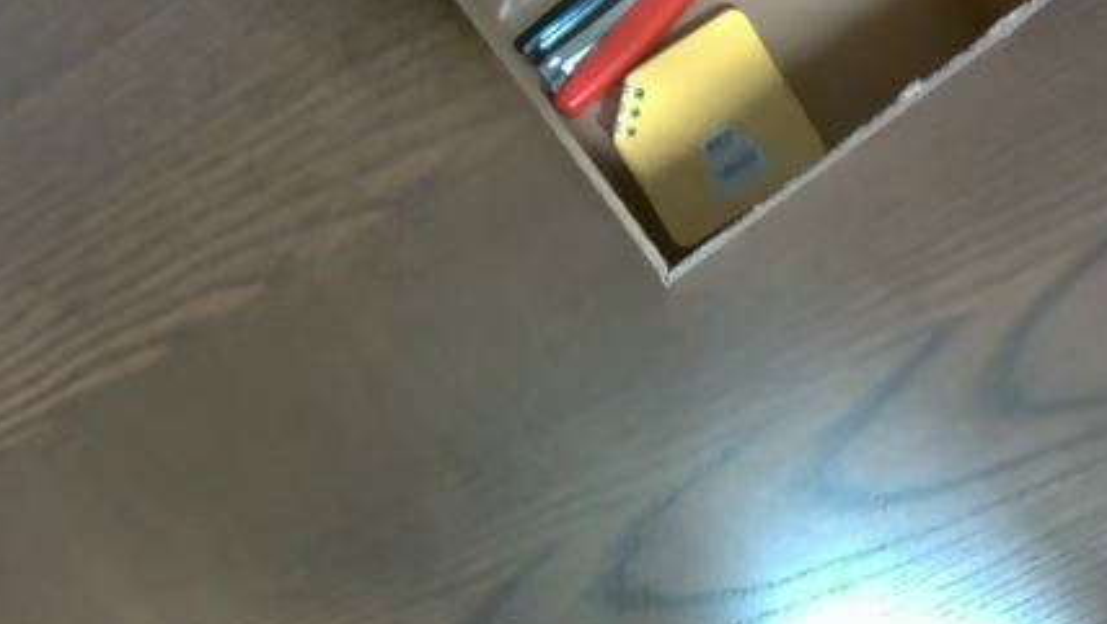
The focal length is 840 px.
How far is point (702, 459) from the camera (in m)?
0.411
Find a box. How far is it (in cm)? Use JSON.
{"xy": [872, 19], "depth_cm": 38.0}
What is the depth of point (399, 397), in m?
0.420
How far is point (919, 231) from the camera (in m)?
0.390
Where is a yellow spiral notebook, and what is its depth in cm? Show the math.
Position in the image: (712, 135)
Edges: (662, 53), (757, 204)
Apparent span = sqrt((757 - 662)^2 + (204 - 53)^2) = 178 px
True span: about 8.0 cm
Depth = focal length * true span / apparent span = 840 * 8.0 / 178 = 37.8 cm
